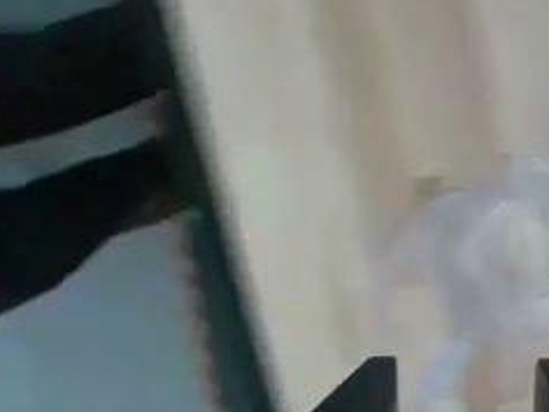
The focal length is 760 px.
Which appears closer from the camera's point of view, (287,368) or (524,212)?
(524,212)

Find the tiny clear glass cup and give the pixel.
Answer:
[487,264]

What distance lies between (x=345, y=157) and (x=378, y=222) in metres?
0.032

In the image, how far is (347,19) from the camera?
319 millimetres

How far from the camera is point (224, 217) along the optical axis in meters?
0.371

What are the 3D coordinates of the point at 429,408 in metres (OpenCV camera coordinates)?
(0.071, 0.093, 0.337)

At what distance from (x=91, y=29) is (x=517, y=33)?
0.804 metres

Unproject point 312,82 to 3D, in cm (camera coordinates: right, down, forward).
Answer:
(1.8, -5.3, 33.2)

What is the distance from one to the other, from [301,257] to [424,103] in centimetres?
9.3

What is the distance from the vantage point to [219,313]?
0.387m

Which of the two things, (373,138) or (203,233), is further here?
(203,233)

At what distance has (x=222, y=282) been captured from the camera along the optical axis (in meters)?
0.381

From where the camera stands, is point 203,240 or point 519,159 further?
point 203,240

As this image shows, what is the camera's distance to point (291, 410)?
37.6 cm

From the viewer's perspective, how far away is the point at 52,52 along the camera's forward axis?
953mm

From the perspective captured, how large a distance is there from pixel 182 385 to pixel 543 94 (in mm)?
1164

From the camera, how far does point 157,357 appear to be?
54.25 inches

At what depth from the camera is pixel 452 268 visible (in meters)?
0.317
